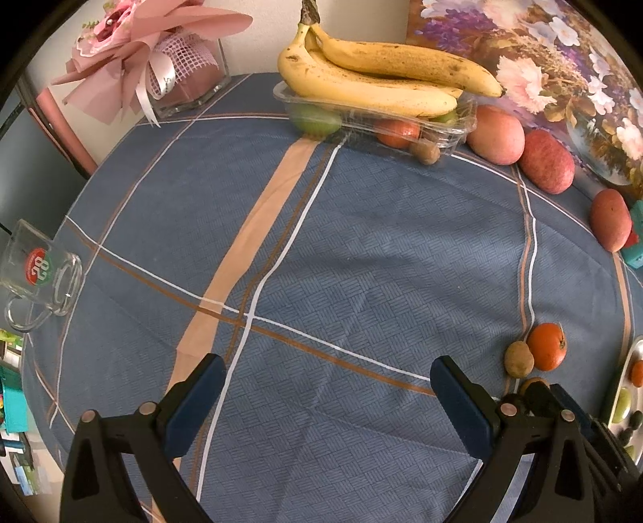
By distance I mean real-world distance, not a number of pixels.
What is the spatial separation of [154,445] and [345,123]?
0.813ft

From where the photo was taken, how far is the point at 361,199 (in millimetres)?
188

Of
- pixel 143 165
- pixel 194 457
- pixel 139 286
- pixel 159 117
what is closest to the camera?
pixel 194 457

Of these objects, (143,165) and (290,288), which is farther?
(143,165)

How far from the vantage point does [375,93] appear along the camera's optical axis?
154mm

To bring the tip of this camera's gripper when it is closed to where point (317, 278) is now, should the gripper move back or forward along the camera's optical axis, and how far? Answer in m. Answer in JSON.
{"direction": "forward", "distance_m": 0.031}

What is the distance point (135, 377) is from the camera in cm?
14.6

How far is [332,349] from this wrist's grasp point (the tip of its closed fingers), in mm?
20

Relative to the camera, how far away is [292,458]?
0.411ft

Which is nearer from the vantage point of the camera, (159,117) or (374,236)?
(374,236)

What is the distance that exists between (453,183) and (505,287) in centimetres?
10.3

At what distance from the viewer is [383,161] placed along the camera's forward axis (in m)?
0.202

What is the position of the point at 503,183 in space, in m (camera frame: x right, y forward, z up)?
(0.182, 0.189, 0.101)

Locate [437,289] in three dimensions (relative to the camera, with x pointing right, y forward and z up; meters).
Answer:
(0.077, 0.157, -0.005)

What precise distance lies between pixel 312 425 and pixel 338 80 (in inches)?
10.16

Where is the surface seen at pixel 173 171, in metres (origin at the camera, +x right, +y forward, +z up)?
(-0.174, 0.224, 0.127)

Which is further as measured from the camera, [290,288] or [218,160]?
[218,160]

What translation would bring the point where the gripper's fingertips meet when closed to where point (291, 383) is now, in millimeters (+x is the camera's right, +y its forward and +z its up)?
(-20, 12, -28)

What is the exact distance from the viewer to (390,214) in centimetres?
18.1

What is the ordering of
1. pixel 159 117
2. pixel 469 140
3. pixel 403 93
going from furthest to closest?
pixel 159 117 → pixel 469 140 → pixel 403 93

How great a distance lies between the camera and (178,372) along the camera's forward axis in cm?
14.7

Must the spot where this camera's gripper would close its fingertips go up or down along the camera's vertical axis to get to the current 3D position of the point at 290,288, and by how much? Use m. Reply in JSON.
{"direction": "up", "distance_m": 0.031}

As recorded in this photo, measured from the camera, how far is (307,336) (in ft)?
0.498

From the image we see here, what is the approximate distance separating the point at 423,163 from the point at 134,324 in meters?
0.295

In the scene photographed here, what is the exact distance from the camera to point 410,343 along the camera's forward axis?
5.76 inches

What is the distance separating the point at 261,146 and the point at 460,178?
0.200m

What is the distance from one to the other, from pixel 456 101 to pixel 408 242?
0.149 metres
